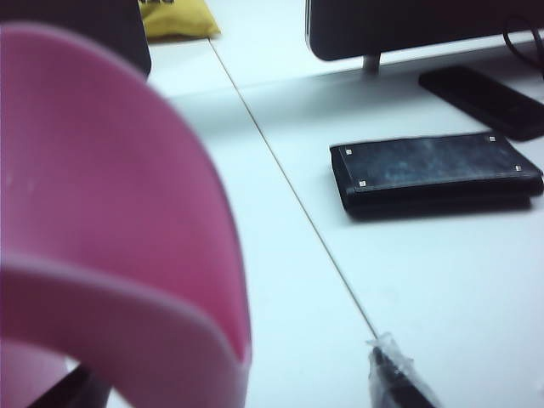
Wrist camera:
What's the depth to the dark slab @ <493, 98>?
It's about 46.8 cm away.
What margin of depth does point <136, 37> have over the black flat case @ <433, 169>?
My estimate is 7.8 cm.
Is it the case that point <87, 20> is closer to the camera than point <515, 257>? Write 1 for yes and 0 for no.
0
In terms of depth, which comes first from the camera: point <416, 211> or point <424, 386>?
Point <424, 386>, it seems.
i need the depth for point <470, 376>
Roughly 23.3 cm.
